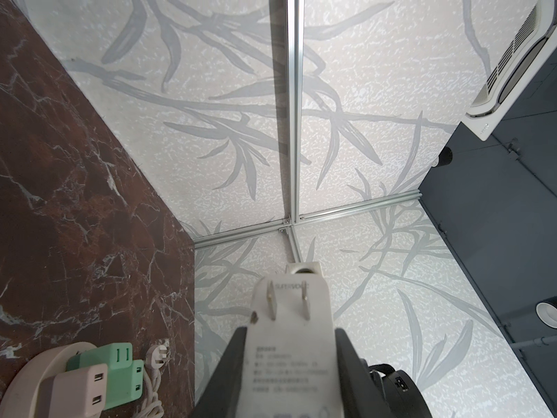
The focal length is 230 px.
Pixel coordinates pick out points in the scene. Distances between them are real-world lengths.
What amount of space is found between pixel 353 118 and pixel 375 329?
61.6cm

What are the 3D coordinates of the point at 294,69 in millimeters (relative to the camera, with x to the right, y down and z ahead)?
(35, -262, 470)

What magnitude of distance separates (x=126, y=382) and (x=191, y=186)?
1.641ft

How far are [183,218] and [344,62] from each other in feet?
2.115

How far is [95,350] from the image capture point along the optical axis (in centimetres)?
27.7

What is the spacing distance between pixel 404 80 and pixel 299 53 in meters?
0.308

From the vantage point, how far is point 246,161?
2.232ft

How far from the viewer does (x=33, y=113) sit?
1.085ft

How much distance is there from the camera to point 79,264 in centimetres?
35.5

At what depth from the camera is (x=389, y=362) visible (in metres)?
0.686

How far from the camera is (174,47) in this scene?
1.448 feet

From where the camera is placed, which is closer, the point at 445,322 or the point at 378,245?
the point at 445,322

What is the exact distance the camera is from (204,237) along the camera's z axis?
91.9cm

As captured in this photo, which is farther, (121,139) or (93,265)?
(121,139)

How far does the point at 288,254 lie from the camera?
89.4 centimetres

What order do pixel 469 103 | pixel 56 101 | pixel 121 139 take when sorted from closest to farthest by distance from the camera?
pixel 56 101 < pixel 121 139 < pixel 469 103

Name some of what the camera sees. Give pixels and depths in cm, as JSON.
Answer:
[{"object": "beige round socket", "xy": [29, 376], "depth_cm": 24.9}]

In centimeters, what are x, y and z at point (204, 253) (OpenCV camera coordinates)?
(-27.3, 15.8, 91.4)
